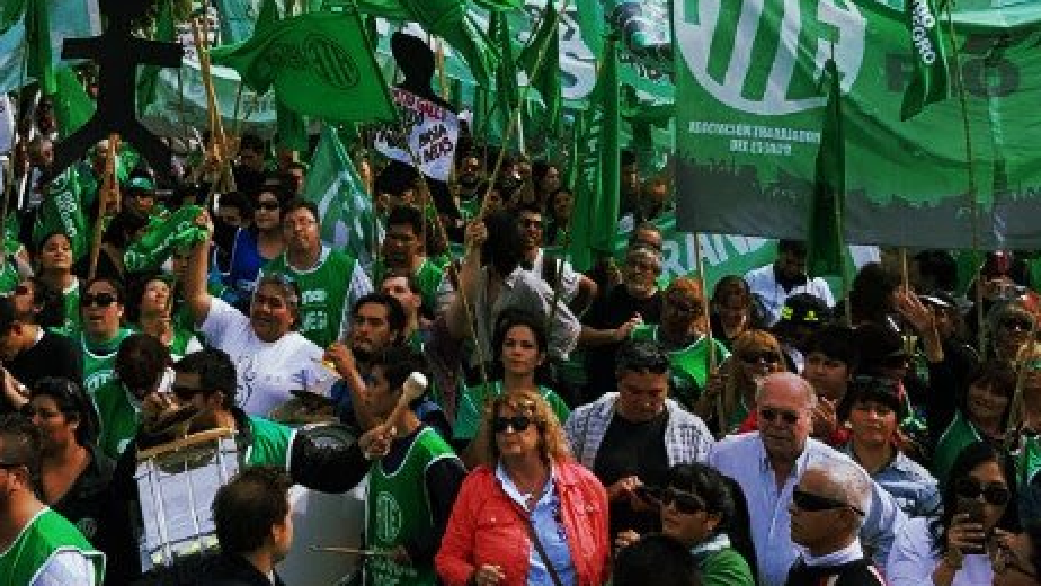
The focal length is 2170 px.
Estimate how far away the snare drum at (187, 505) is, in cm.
600.0
